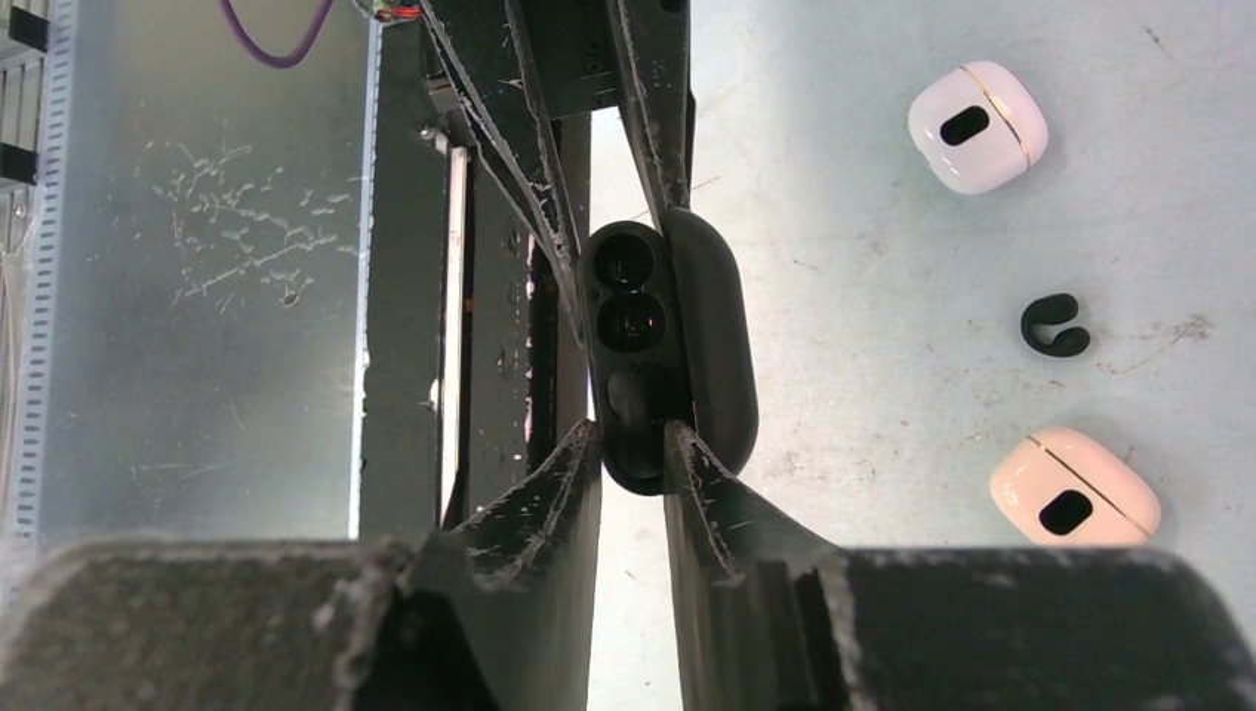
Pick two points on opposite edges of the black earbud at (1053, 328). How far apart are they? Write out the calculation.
True size ~ 2.5 cm
Endpoints: (1042, 297), (1063, 356)
Size in the image = sqrt((1063 - 1042)**2 + (356 - 297)**2) = 63 px
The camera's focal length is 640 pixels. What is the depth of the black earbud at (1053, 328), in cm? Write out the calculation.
Distance from the camera = focal length * true size / size in the image = 640 * 2.5 / 63 = 25.4 cm
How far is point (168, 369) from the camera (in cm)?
47.1
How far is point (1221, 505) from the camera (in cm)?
24.3
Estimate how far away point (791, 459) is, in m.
0.304
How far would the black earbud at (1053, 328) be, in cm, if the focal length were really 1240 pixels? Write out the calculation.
Distance from the camera = focal length * true size / size in the image = 1240 * 2.5 / 63 = 49.2 cm
